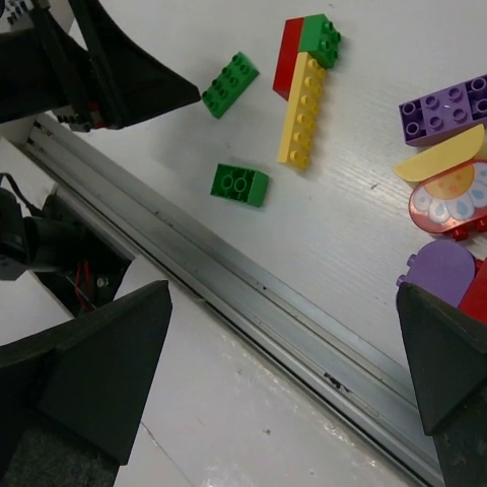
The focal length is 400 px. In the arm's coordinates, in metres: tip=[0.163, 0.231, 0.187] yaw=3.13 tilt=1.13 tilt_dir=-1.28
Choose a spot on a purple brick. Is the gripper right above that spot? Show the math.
Purple brick: at (438, 116)
Where the gripper would land: (412, 301)
Error right in the picture: about 0.031 m
Error up in the picture: about 0.127 m
Picture right, in the arm's axes = (cos(yaw), sin(yaw)) = (cos(3.13), sin(3.13)) = (-1.000, 0.012)
Picture up, in the arm's axes = (-sin(yaw), cos(yaw)) = (-0.012, -1.000)
Move = error right * picture right + error up * picture up = 0.031 * (-1.000, 0.012) + 0.127 * (-0.012, -1.000) = (-0.033, -0.127) m
New position = tip + move = (0.163, 0.231) + (-0.033, -0.127) = (0.130, 0.104) m
Length of the move = sqrt((-0.033)^2 + (-0.127)^2) = 0.131 m
Lined up (within 0.02 m)? 0.131 >= 0.02, so no
